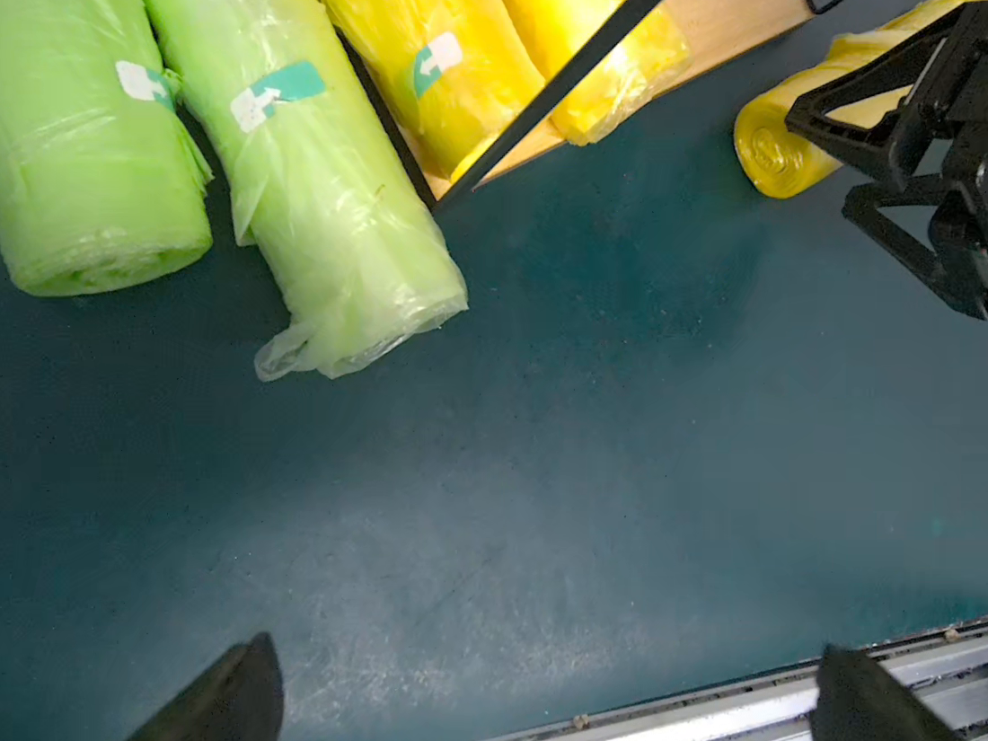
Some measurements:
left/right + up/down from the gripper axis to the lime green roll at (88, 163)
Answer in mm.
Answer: left 118, then up 56
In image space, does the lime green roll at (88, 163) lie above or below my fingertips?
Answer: above
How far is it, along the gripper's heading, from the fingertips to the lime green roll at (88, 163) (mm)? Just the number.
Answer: 96
